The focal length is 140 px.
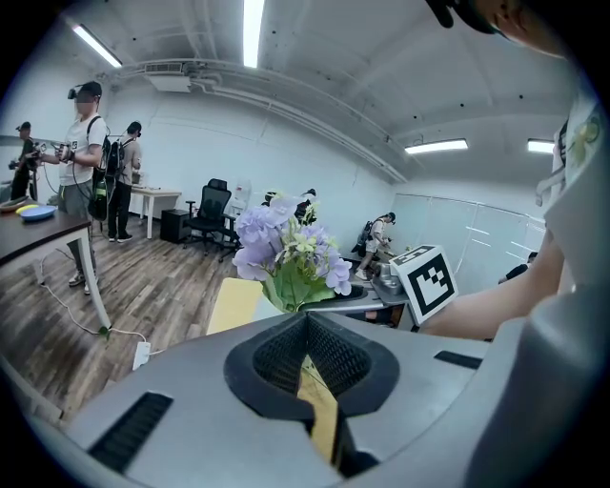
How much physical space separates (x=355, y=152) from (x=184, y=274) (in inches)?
170.60

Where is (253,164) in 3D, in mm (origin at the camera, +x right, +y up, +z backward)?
(-1213, 1770, -2986)

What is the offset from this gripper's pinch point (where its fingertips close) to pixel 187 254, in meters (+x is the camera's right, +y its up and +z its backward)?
(-1.926, -0.155, -1.840)

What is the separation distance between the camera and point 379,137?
318.4cm

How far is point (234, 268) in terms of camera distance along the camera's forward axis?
210.3 centimetres

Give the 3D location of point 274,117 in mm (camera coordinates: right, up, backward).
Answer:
(-741, 2977, -2808)

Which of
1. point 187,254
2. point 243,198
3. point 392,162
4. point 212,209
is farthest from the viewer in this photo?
point 392,162

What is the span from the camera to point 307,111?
278.8cm

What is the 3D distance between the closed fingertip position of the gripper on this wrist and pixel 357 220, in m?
4.562

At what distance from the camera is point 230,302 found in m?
0.452

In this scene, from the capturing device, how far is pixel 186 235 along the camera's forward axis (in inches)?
92.39

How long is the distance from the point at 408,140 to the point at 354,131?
1679mm

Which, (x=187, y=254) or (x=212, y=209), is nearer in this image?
(x=187, y=254)

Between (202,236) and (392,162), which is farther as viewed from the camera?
(392,162)

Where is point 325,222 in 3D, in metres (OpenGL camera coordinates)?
(0.550, 0.522, -3.981)

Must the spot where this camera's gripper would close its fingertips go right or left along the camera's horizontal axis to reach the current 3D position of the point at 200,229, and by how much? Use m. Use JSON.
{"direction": "left", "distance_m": 1.690}

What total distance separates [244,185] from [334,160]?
2.429 metres

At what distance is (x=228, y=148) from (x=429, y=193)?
531.2 centimetres

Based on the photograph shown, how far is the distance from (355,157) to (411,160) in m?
1.903

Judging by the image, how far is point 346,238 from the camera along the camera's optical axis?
4.358m

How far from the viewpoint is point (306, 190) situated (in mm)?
3567

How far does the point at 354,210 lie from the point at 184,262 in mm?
4228

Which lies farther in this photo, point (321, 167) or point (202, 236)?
point (321, 167)

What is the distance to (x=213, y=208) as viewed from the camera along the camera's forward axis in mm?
2436

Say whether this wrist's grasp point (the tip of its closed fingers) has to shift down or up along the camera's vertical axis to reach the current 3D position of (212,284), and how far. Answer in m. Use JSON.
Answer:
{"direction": "down", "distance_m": 0.491}

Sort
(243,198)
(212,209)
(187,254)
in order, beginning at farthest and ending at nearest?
1. (243,198)
2. (212,209)
3. (187,254)

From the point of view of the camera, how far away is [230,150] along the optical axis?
8.925 ft
